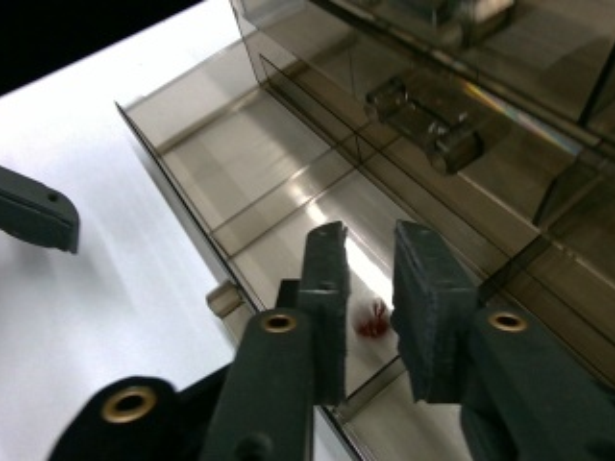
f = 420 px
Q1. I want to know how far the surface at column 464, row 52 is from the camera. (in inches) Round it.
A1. 3

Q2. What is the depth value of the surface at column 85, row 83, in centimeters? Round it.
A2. 25

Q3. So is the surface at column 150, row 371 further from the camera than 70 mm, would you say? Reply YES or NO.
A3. YES.

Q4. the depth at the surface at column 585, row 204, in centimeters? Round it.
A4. 8

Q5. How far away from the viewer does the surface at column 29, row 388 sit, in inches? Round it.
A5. 6

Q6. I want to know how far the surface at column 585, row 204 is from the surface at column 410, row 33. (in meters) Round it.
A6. 0.05

